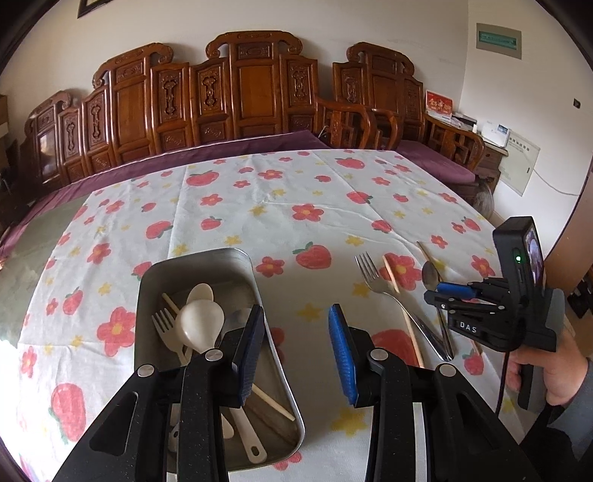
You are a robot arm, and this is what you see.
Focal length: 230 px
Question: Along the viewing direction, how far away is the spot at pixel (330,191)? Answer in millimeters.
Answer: 457mm

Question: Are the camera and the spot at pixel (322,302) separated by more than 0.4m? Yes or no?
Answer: no

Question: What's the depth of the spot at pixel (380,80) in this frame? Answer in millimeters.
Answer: 1148mm

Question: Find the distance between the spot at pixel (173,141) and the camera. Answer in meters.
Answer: 1.038m

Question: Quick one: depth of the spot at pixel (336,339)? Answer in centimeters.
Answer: 9.5cm

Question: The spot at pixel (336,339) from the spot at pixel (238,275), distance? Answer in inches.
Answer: 7.4in

